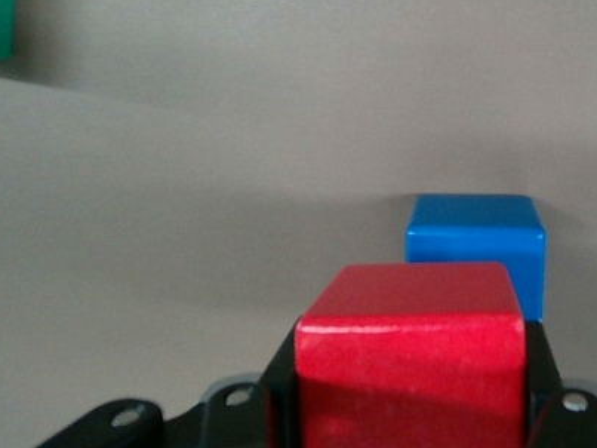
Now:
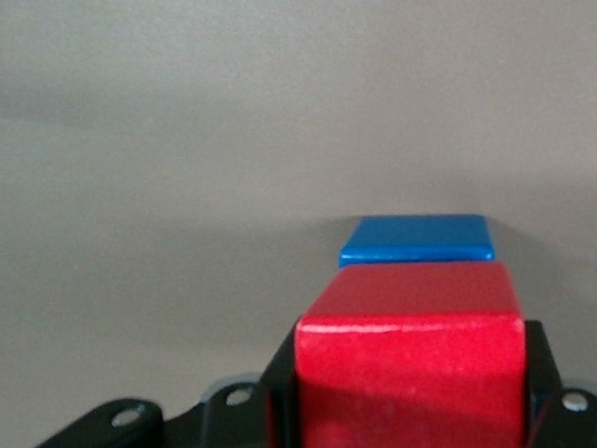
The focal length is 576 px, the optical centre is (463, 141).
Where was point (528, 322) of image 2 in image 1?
on the gripper
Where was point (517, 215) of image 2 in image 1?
[561, 197]
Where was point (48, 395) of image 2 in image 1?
[135, 344]
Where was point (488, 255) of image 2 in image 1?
[539, 236]
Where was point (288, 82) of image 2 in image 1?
[353, 69]
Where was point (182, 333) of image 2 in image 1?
[254, 294]
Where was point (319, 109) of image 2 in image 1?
[381, 94]
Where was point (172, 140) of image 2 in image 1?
[246, 120]
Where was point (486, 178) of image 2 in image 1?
[534, 162]
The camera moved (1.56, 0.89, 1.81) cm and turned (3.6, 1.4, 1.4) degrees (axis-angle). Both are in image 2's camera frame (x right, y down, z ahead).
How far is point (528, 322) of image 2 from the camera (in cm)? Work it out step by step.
Match in image 1: it moves with the camera, so can't triangulate
Depth ≈ 15.0 cm
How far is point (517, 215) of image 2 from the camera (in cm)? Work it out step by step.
Match in image 1: (561, 197)
Lens distortion: small
Corrected for the turn = (561, 197) rotated by (-3.6, -1.4, -1.4) degrees = (549, 231)
Shift in x = 549 − 517 = 32 px
Pixels from centre = 549 − 463 = 86 px
Depth = (focal length × move right − pixels from centre × move ahead) ÷ shift = (576 × 1.56 − 86 × 1.81) ÷ 32 = (898.56 − 155.66) ÷ 32 = 742.9 ÷ 32 = 23.2 cm
